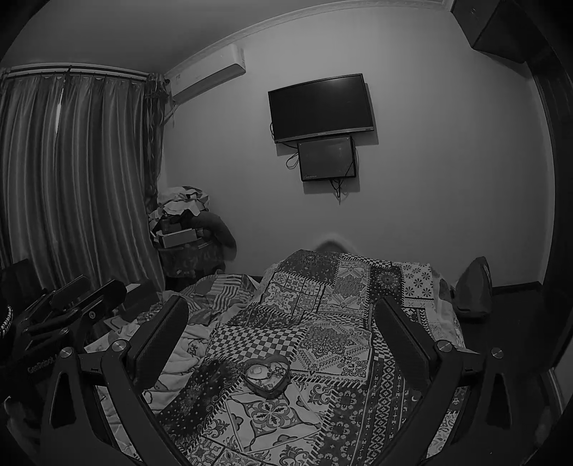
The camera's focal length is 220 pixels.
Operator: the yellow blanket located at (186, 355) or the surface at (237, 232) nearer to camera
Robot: the yellow blanket located at (186, 355)
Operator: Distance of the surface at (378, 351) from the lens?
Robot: roughly 0.43 m
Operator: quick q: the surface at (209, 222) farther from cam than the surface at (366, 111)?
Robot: yes
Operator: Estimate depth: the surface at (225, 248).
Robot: roughly 2.06 m
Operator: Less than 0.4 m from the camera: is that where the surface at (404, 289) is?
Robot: no
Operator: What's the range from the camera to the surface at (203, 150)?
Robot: roughly 1.90 m
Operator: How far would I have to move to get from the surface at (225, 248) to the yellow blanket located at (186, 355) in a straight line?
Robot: roughly 1.53 m
